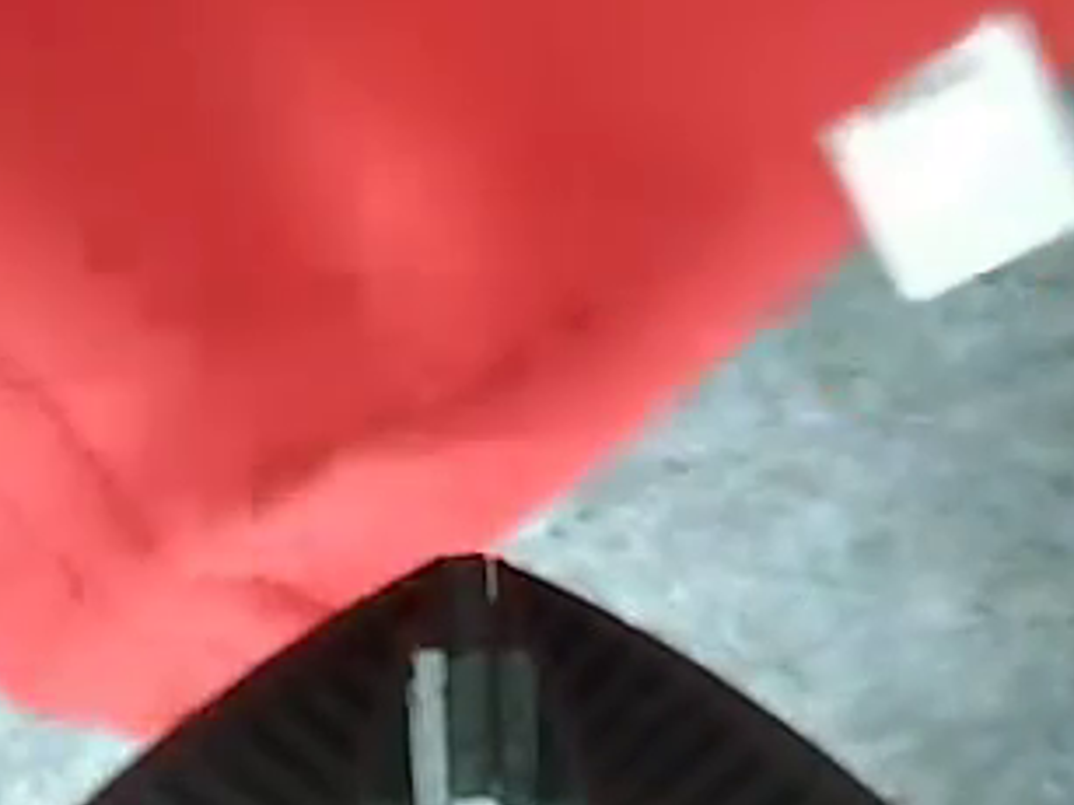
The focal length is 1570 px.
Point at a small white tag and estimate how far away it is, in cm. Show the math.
Location: (970, 159)
Endpoints: (859, 213), (1069, 110)
Size in pixels = √((1069 − 859)² + (213 − 110)²) = 234 px
Physical size ≈ 2.0 cm
Distance = focal length × physical size / size in pixels = 1570 × 2.0 / 234 = 13.4 cm
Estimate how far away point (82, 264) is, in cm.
13.1
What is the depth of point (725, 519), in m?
0.158
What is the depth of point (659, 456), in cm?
15.2
